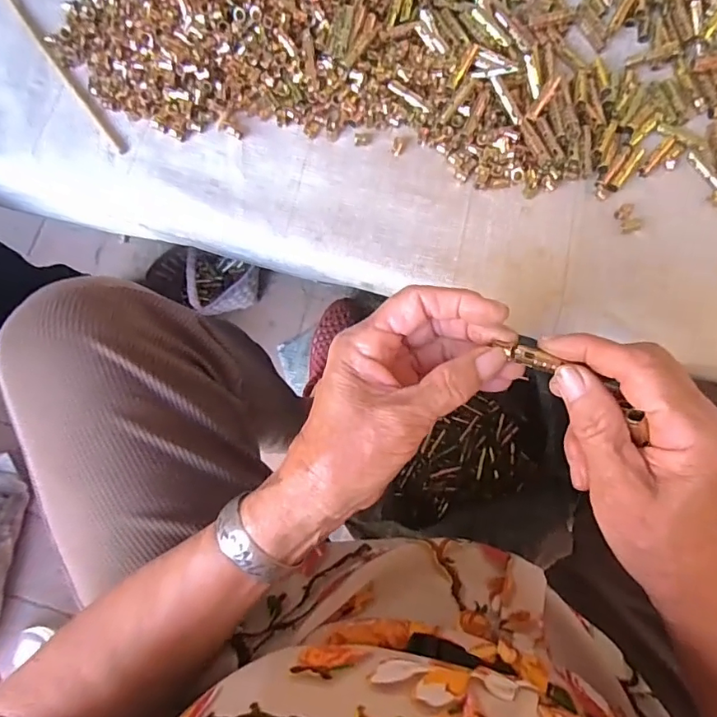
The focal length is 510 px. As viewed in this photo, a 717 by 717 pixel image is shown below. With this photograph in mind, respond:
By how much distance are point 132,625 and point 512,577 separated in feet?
0.771

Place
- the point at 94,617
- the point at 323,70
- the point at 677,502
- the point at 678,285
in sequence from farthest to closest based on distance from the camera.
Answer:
the point at 323,70 > the point at 678,285 > the point at 94,617 > the point at 677,502

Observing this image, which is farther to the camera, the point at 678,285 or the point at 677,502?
the point at 678,285

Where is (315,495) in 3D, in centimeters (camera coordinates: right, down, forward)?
(-2.1, 6.7, 25.0)

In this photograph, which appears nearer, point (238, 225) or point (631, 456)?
point (631, 456)

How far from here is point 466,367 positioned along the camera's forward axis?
0.818ft

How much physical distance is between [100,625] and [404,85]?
1.337 feet

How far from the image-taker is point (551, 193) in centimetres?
37.8

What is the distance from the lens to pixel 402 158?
1.284 ft

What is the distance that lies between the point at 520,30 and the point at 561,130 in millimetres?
102

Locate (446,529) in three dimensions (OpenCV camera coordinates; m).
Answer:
(0.100, 0.192, 0.569)

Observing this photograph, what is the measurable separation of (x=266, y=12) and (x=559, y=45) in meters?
0.232

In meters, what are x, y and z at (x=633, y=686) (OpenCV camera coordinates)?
(0.176, 0.210, 0.320)

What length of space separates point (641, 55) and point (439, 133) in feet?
0.576

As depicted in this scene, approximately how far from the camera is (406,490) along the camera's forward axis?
64.6 centimetres

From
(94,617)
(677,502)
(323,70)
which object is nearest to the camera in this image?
(677,502)

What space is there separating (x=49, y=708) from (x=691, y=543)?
0.311 m

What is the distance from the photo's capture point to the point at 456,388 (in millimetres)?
246

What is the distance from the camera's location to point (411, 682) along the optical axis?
21.2 cm

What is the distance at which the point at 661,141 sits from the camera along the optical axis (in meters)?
0.382

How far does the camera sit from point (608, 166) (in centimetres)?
37.4

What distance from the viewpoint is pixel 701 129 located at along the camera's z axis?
383 millimetres

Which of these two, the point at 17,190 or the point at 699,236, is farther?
the point at 17,190
